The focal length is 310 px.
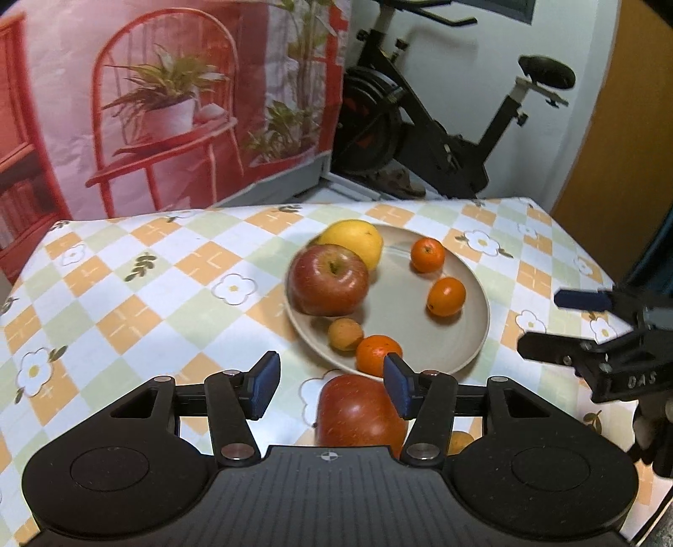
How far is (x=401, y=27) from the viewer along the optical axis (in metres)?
1.061

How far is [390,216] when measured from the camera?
0.418 meters

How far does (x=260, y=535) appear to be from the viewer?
1.49 inches

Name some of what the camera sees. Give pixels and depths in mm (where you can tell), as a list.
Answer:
- small orange fruit [461, 442]
- red apple [360, 415]: 161 mm
- lemon [353, 244]: 284 mm
- plate [475, 328]: 268 mm
- small tan fruit [345, 333]: 245 mm
- desk [126, 295]: 279 mm

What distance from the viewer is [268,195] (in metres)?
1.097

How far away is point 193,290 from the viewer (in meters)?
0.295

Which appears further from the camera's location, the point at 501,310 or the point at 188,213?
the point at 188,213

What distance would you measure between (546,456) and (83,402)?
30.1 cm

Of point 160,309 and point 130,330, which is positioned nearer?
point 130,330

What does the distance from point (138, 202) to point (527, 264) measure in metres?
0.826

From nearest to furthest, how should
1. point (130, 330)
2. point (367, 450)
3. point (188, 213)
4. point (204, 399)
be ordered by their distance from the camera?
1. point (367, 450)
2. point (204, 399)
3. point (130, 330)
4. point (188, 213)

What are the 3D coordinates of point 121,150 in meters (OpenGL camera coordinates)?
(-0.473, 0.305, -0.550)

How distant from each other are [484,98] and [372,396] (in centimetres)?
139.4

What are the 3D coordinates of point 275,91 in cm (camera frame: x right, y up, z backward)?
(-16.9, 60.0, -84.0)

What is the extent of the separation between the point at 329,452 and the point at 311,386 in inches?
7.19

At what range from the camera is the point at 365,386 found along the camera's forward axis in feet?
0.575

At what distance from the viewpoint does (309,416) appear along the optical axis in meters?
0.220

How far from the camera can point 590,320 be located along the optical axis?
0.307 metres
